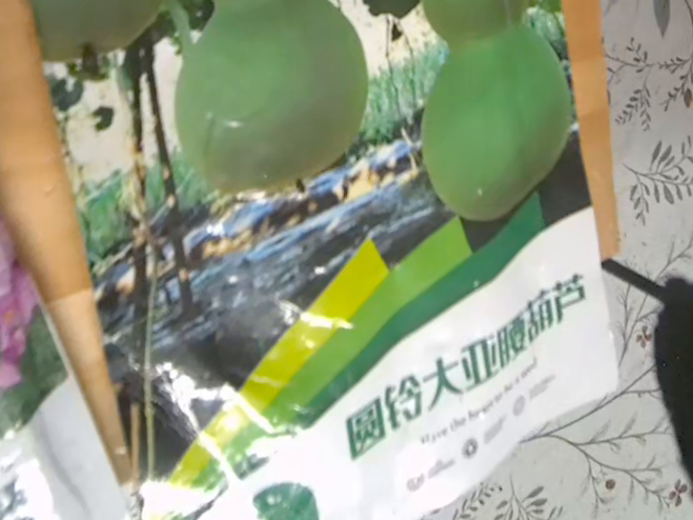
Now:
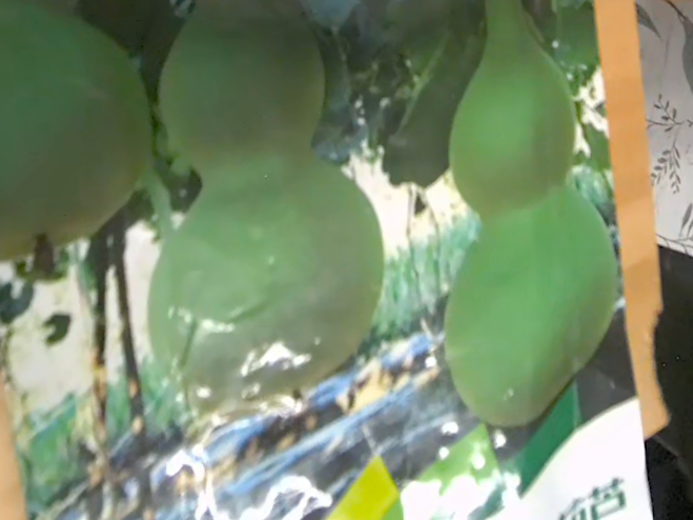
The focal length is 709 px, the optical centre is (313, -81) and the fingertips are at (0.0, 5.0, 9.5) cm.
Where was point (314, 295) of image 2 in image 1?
[310, 102]
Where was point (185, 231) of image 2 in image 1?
[202, 45]
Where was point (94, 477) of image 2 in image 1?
[138, 239]
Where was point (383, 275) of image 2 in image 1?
[367, 89]
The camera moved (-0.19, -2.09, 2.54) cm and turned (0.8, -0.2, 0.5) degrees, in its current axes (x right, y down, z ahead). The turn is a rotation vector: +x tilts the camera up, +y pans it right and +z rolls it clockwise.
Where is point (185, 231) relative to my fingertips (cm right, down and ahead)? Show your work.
Same point in image 1: (202, 45)
Lens distortion: small
Without the rotation = (202, 45) rotated by (-0.8, 0.2, -0.5) degrees = (205, 56)
Parallax in y = 56 - 231 = -175 px
Pixels from centre = 56 - (-81) = 137 px
Depth = (focal length * move down - pixels from centre * move ahead) / parallax = (709 * (-2.09) - 137 * 2.54) / (-175) = (-1481.81 - 347.98) / (-175) = -1829.79 / (-175) = 10.5 cm
Right of the camera ~ -1.9 cm
Down from the camera ~ 4.3 cm
Offset = (right, down, depth) - fingertips = (-1.9, 4.3, 10.5) - (0.0, 5.0, 9.5) = (-1.9, -0.7, 1.0) cm
Between the fingers? maybe
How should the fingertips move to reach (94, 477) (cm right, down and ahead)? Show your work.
Same point in image 1: (138, 239)
Lens distortion: small
Without the rotation = (138, 239) rotated by (-0.8, 0.2, -0.5) degrees = (142, 252)
Parallax in y = 252 - 477 = -225 px
Pixels from centre = 252 - (-81) = 333 px
Depth = (focal length * move down - pixels from centre * move ahead) / parallax = (709 * (-2.09) - 333 * 2.54) / (-225) = (-1481.81 - 845.82) / (-225) = -2327.63 / (-225) = 10.3 cm
Right of the camera ~ -3.2 cm
Down from the camera ~ 7.6 cm
Offset = (right, down, depth) - fingertips = (-3.2, 7.6, 10.3) - (0.0, 5.0, 9.5) = (-3.2, 2.6, 0.8) cm
Between the fingers? no
